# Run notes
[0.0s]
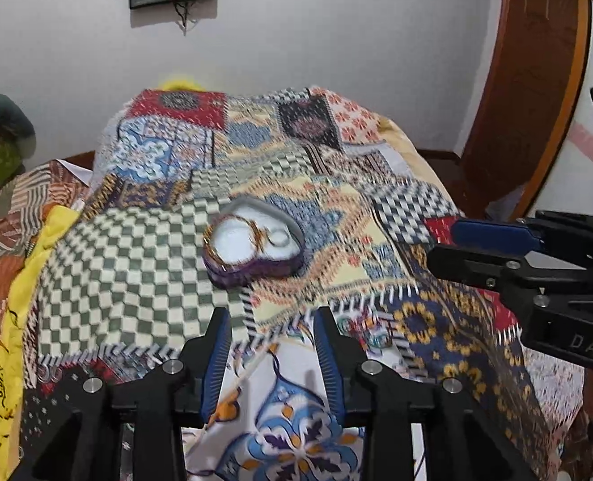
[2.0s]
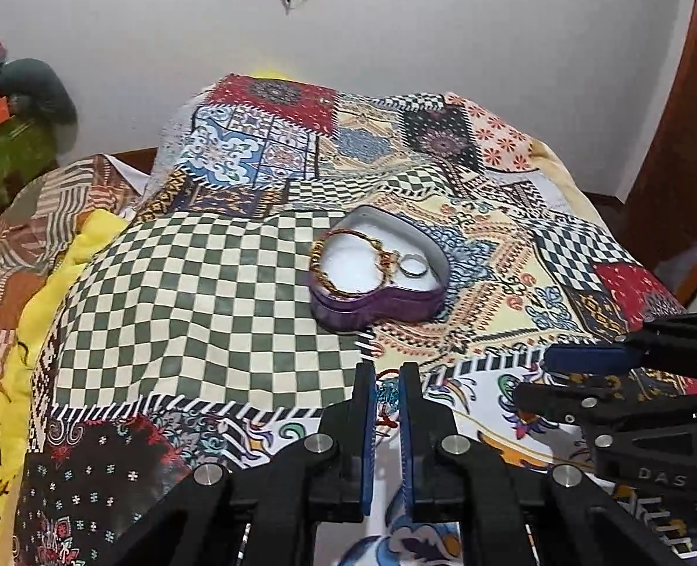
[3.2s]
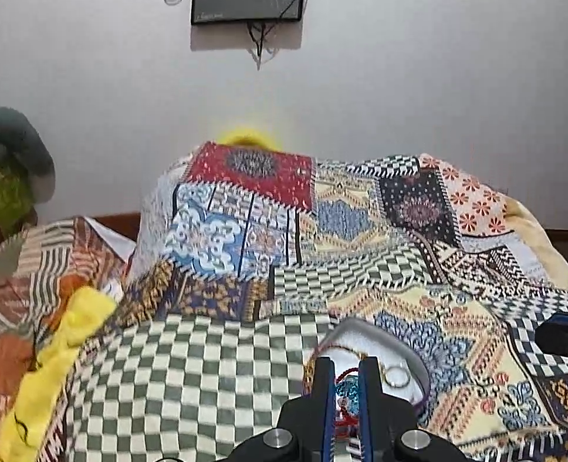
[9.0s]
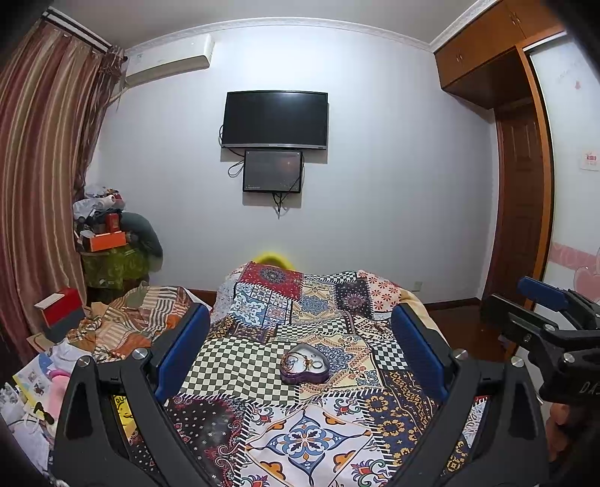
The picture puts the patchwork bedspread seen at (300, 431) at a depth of 0.25 metres.
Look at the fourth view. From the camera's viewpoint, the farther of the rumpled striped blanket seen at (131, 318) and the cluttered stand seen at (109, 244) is the cluttered stand.
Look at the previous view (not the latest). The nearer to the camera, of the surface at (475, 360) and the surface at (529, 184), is the surface at (475, 360).
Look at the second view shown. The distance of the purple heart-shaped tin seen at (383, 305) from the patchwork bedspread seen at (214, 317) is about 0.12 metres.
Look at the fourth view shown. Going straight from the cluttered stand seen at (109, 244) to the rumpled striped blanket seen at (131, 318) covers 0.68 metres.
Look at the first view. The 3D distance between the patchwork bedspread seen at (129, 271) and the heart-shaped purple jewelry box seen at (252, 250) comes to 0.13 metres.
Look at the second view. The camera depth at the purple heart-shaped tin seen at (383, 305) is 0.24 metres.
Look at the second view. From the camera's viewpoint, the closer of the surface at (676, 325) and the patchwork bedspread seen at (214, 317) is the surface at (676, 325).
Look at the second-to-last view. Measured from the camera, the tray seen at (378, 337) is 0.30 metres away.
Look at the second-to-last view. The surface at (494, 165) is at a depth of 1.50 metres.
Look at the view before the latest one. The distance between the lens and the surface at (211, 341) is 0.31 metres.
